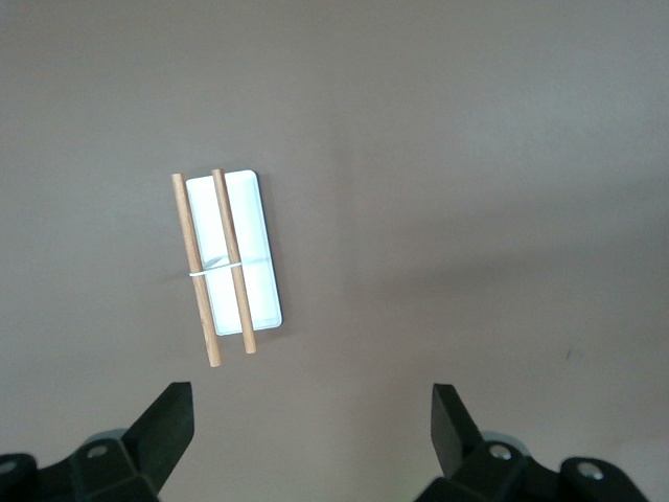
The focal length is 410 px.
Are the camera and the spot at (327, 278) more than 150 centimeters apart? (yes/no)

No.

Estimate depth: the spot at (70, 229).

60.8 centimeters, roughly.

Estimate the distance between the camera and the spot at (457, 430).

The depth is 11.8 centimeters.

